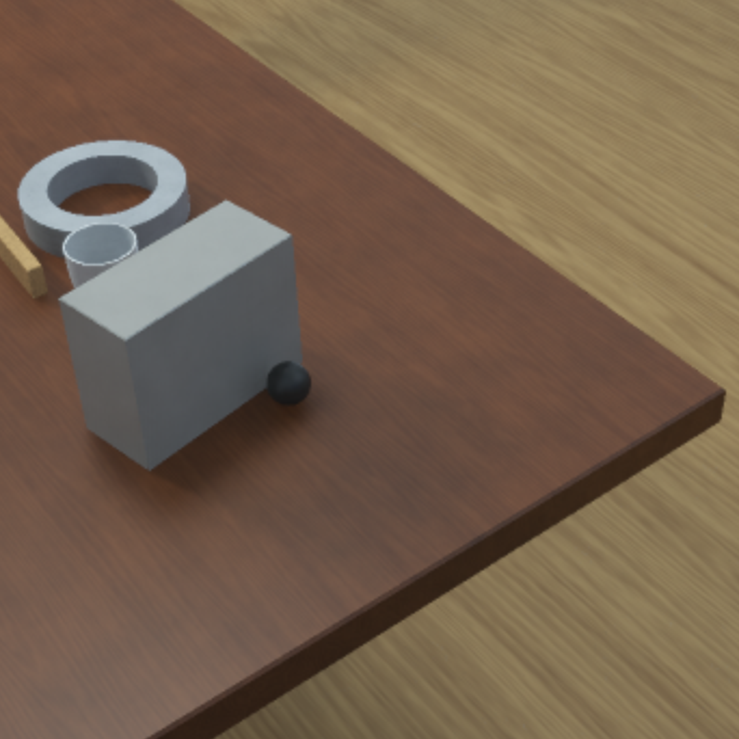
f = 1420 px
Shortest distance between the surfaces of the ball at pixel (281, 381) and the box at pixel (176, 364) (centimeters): 0.5 cm
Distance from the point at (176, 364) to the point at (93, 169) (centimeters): 29.1 cm
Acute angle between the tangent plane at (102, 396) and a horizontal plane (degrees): 90°
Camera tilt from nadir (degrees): 49°
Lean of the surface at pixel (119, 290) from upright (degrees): 90°
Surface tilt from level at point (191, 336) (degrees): 90°
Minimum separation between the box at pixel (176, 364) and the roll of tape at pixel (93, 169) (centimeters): 10.8 cm
